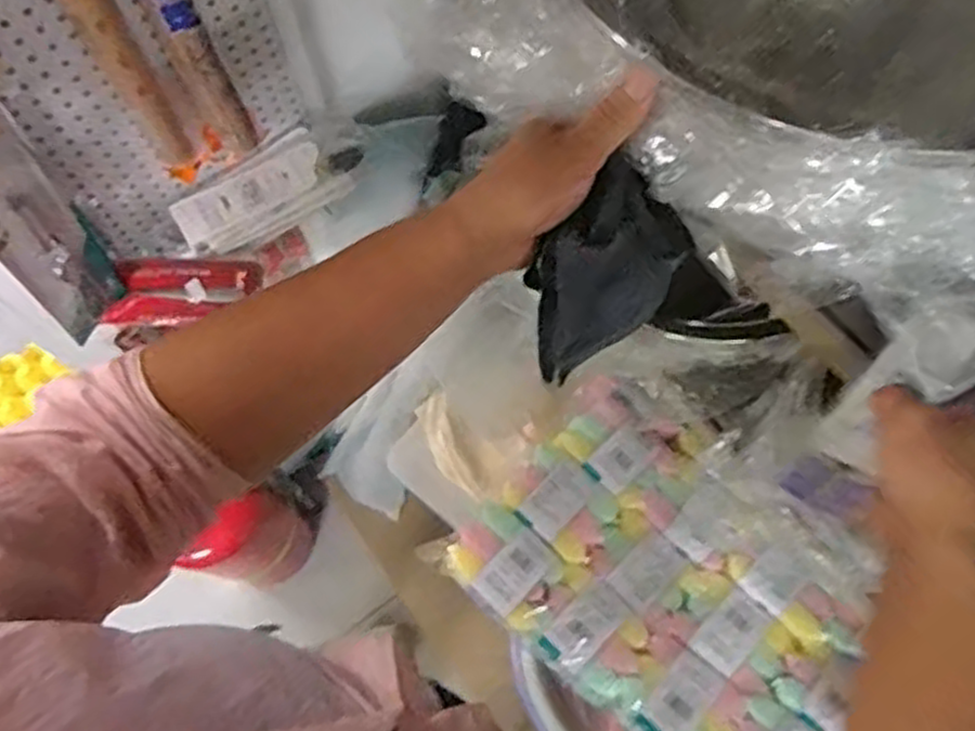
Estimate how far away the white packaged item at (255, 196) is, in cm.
74.0
